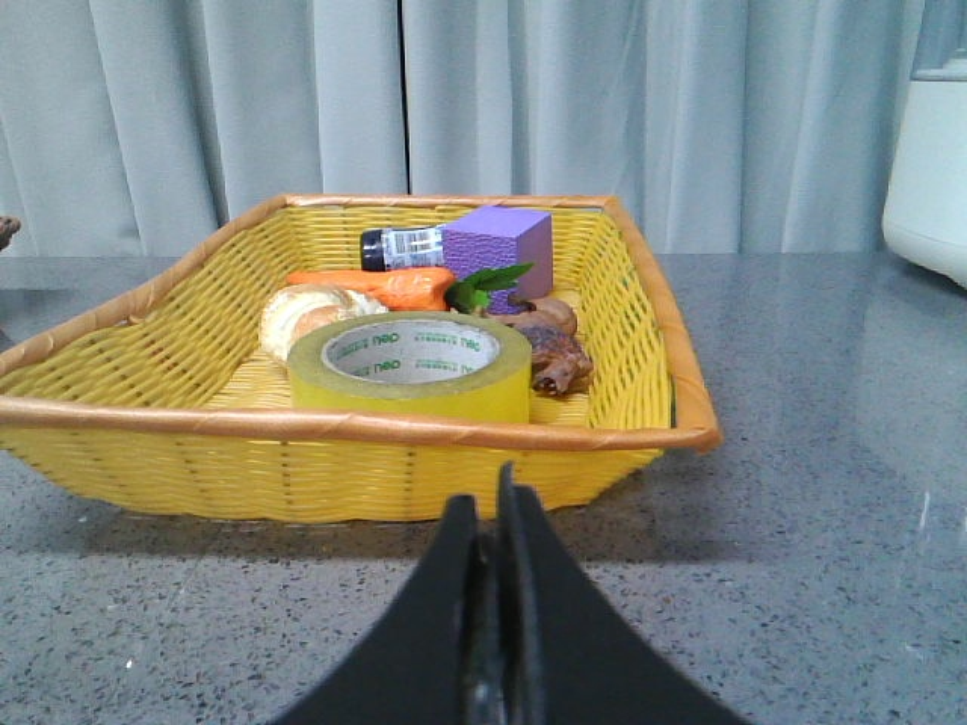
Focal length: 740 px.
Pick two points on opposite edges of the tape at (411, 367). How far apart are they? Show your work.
True size ≈ 10.8 cm
Opposite edges: (289, 353), (529, 371)
Size in the image = √((529 - 289)² + (371 - 353)²) = 241 px
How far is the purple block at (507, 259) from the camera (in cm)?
55.5
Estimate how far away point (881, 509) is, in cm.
31.3
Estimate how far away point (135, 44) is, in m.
0.706
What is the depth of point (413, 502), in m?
0.289
